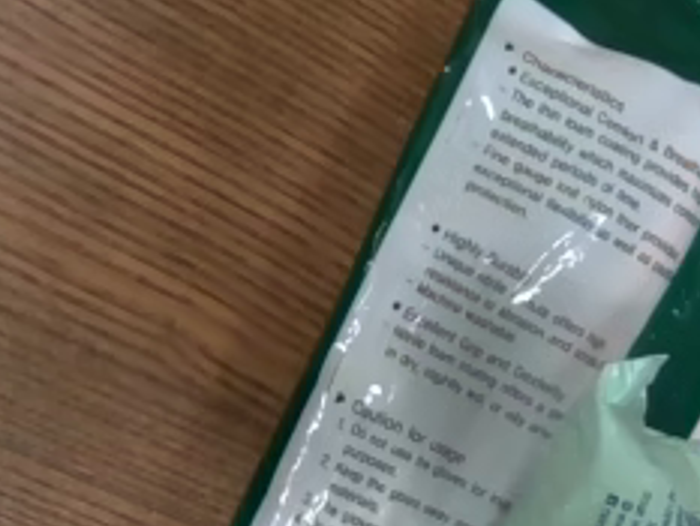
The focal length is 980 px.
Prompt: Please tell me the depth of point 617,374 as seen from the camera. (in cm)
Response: 18.1 centimeters

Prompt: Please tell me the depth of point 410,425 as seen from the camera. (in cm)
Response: 18.0 centimeters

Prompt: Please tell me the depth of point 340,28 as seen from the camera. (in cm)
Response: 18.2 centimeters

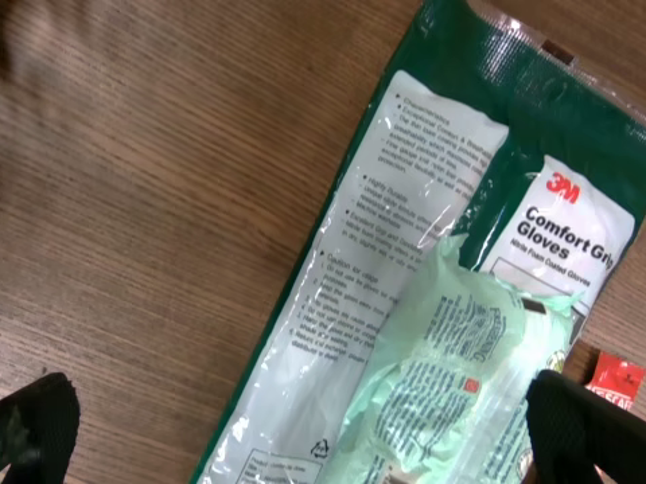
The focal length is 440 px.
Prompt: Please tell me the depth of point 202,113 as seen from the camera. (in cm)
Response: 16.9 centimeters

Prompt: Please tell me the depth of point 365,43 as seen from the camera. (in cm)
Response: 17.8 centimeters

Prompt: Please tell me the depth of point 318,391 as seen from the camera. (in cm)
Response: 18.6 centimeters

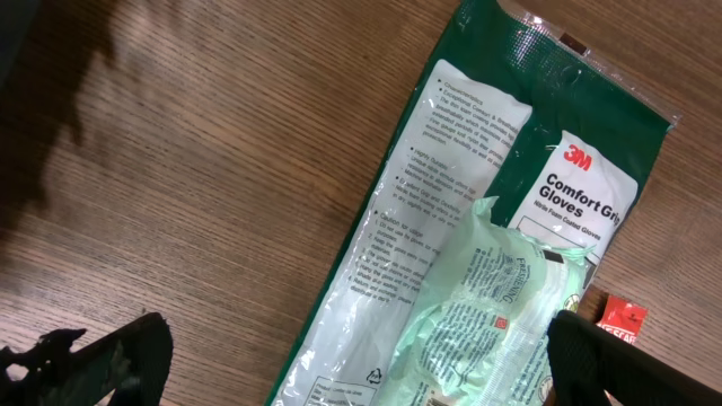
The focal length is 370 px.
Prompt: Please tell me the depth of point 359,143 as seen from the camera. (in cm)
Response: 17.8 centimeters

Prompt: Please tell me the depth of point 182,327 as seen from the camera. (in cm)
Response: 17.6 centimeters

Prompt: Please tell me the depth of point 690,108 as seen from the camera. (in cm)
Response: 20.1 centimeters

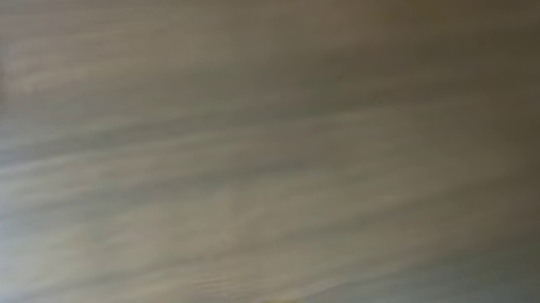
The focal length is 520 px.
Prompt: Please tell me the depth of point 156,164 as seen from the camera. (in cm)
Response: 40.5 centimeters

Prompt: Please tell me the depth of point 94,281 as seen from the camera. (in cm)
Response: 37.9 centimeters

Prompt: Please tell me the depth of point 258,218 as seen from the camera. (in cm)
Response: 41.1 centimeters

